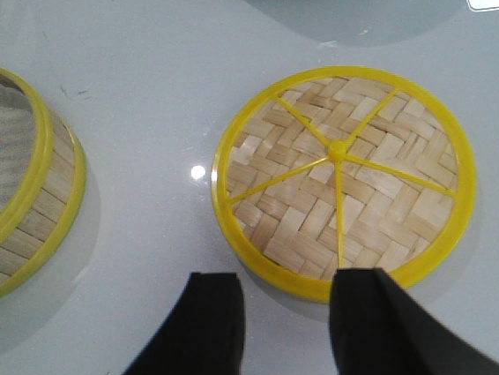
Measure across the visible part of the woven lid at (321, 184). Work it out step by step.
Real span ≈ 21.6 cm
Edge pixels: (214, 204), (471, 157)
Span in the image = sqrt((471 - 214)^2 + (204 - 157)^2) = 261 px
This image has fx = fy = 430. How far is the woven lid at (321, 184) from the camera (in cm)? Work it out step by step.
Distance = focal length * real span / span in the image = 430 * 21.6 / 261 = 35.6 cm
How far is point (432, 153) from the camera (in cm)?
35.7
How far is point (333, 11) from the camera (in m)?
0.474
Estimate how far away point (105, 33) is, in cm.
49.5
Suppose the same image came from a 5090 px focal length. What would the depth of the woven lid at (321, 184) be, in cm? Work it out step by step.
Distance = focal length * real span / span in the image = 5090 * 21.6 / 261 = 421.2 cm
